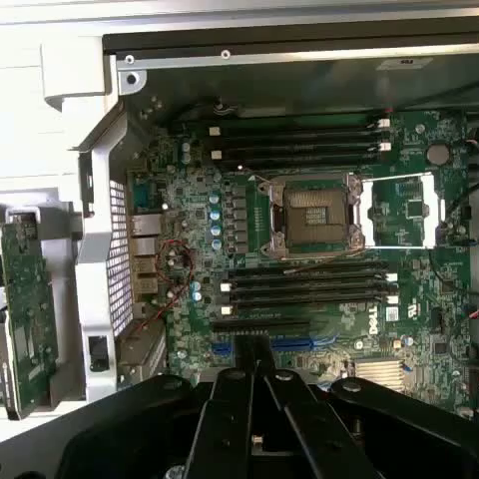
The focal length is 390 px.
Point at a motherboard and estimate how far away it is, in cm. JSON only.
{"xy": [293, 230], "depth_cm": 35.4}
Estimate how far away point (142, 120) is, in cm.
26.8
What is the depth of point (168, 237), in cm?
35.5
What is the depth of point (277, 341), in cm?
36.0
